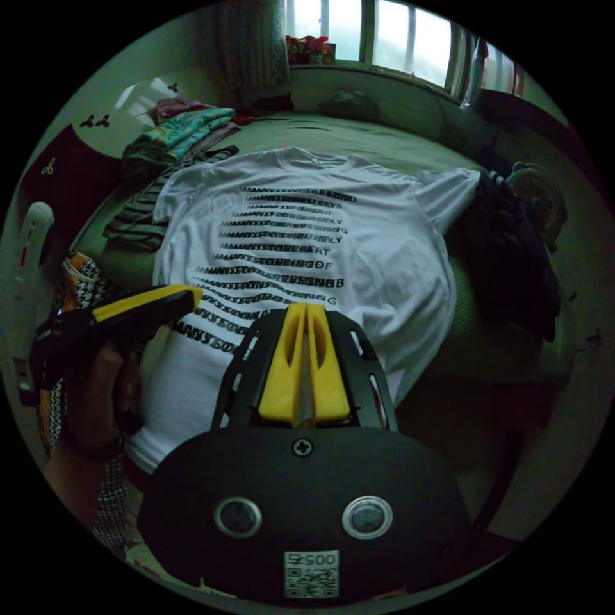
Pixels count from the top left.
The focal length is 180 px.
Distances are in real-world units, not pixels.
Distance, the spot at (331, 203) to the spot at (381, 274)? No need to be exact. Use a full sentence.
Measured point to point, the spot at (331, 203) and the spot at (381, 274) are 17 cm apart.

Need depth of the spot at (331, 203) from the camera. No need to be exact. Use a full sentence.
The camera is separated from the spot at (331, 203) by 29 cm.

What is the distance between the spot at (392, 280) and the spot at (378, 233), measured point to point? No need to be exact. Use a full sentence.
distance from the spot at (392, 280) to the spot at (378, 233) is roughly 9 cm

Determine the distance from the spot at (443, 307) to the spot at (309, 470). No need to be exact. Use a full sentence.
The distance separating the spot at (443, 307) and the spot at (309, 470) is roughly 25 cm.

